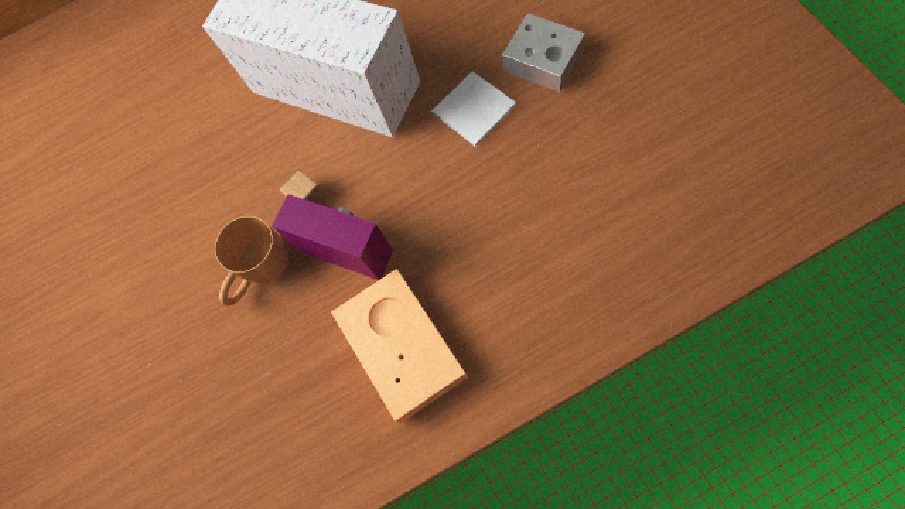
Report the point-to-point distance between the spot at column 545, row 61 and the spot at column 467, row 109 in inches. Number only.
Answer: 5
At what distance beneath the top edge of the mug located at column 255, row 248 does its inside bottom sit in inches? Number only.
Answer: 2
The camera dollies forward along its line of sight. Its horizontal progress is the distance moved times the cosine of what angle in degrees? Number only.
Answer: 69
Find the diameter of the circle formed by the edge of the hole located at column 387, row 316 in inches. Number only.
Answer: 2
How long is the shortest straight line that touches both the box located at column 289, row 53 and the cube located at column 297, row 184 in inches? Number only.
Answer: 4
